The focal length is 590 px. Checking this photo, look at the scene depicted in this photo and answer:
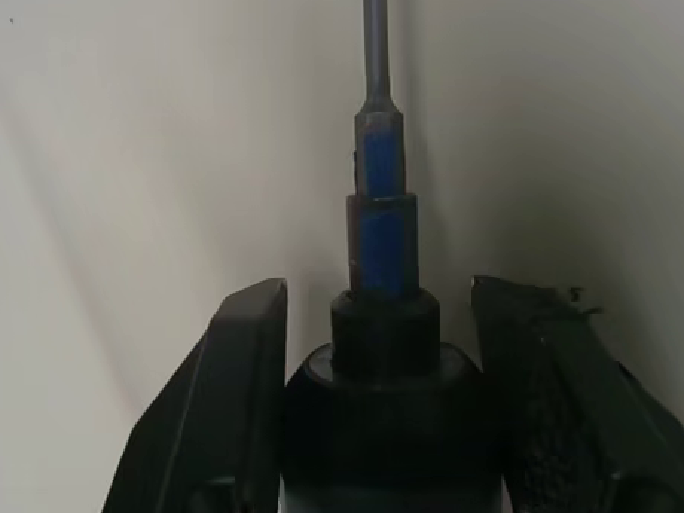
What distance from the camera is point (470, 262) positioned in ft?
0.321

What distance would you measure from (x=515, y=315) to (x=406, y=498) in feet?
0.099

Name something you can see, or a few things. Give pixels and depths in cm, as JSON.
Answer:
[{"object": "electric screwdriver", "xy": [391, 482], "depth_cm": 7.6}]

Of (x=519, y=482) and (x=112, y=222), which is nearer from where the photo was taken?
(x=519, y=482)

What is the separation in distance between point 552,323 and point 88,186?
113mm

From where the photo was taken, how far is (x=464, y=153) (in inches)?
3.84

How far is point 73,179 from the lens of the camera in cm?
14.5

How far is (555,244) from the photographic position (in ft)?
0.308

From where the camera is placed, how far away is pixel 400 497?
7.5 cm

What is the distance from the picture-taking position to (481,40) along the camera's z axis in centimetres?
9.5

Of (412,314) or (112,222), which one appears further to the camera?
(112,222)

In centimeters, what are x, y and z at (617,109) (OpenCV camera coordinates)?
(4.2, -2.3, 9.0)

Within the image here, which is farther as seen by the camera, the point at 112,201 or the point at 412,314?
the point at 112,201

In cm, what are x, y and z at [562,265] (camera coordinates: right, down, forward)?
(3.5, 0.1, 9.4)

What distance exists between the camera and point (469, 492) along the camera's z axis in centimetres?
7.7

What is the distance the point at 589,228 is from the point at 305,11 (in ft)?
0.203

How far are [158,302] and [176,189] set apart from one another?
2.7cm

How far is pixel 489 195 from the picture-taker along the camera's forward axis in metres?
0.097
